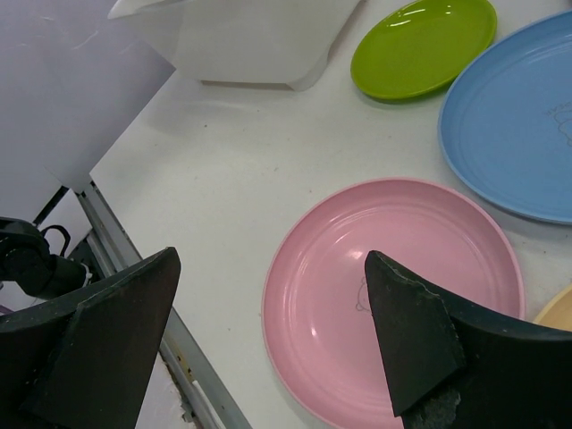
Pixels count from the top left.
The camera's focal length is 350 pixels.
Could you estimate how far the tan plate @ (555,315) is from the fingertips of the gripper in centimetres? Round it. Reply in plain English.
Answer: Looks like 18 cm.
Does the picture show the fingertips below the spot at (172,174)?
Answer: Yes.
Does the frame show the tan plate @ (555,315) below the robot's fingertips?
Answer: Yes.
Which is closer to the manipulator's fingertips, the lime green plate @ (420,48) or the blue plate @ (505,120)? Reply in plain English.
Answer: The blue plate — that one's closer.
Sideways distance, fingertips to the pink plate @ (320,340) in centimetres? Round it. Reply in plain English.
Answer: Probably 3 cm to the right.
